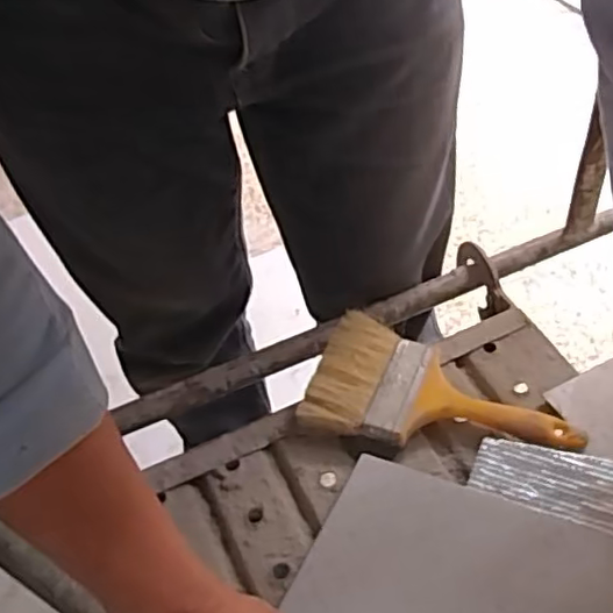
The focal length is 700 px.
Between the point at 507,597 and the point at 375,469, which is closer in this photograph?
the point at 507,597

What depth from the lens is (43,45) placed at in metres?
0.487

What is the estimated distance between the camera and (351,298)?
0.654 m

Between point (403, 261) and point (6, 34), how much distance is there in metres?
0.330

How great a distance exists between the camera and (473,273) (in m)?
0.670

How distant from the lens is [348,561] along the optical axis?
1.533 feet

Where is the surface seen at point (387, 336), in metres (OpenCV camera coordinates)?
(0.071, 0.027, 0.589)

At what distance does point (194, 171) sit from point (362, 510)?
295 millimetres

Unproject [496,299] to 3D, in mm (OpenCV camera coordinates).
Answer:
(182, -6, 651)

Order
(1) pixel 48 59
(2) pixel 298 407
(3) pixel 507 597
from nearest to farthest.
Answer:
(3) pixel 507 597
(1) pixel 48 59
(2) pixel 298 407

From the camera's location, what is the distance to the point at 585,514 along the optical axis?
457 millimetres

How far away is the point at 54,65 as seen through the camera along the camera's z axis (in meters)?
0.497

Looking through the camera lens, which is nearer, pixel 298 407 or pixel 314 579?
pixel 314 579

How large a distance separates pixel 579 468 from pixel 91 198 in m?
0.417

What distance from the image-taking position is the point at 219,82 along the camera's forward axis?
514 millimetres

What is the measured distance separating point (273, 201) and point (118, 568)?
381 mm

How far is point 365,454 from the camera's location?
20.38 inches

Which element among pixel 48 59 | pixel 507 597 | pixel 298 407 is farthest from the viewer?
pixel 298 407

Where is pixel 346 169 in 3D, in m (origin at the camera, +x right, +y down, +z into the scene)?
(0.035, -0.105, 0.565)

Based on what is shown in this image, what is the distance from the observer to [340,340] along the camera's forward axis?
59.0 centimetres

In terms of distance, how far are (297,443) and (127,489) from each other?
0.222 meters

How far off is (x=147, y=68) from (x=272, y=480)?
0.986 feet
